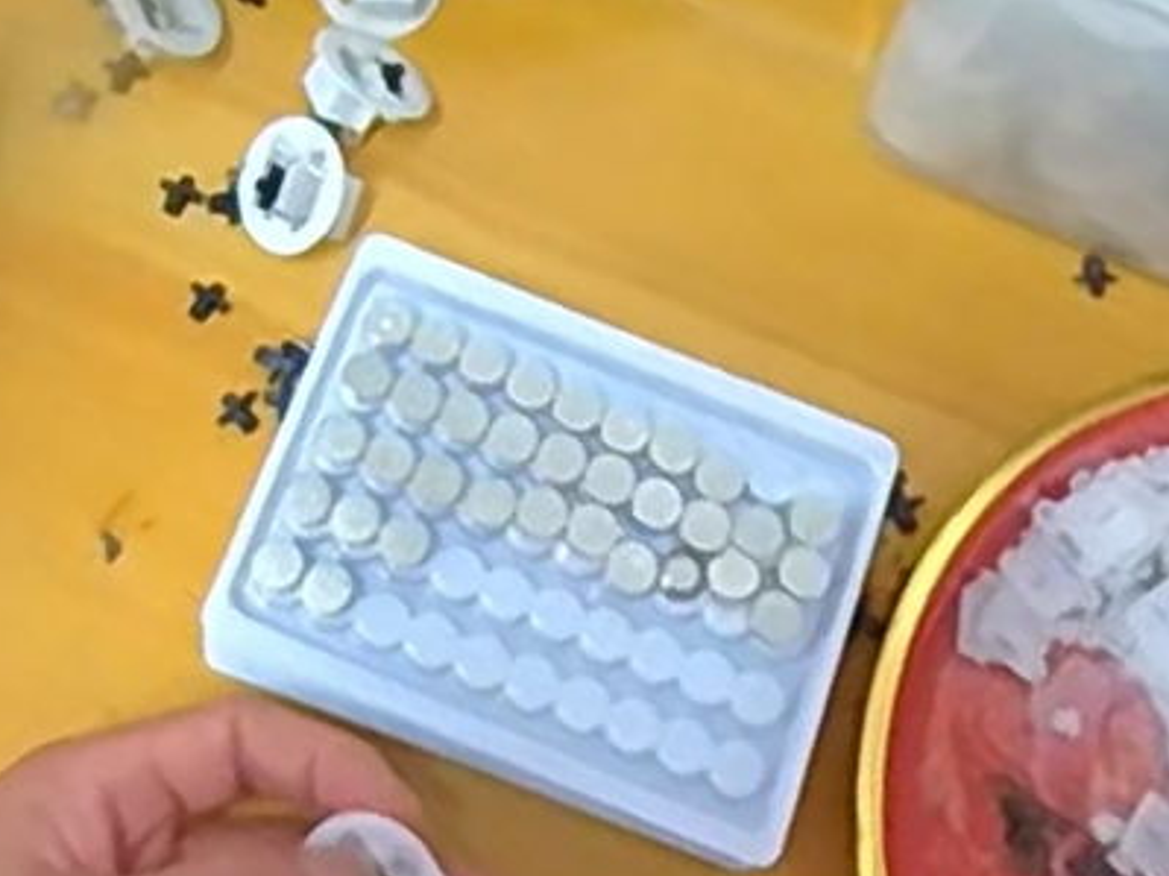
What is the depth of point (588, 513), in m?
0.400
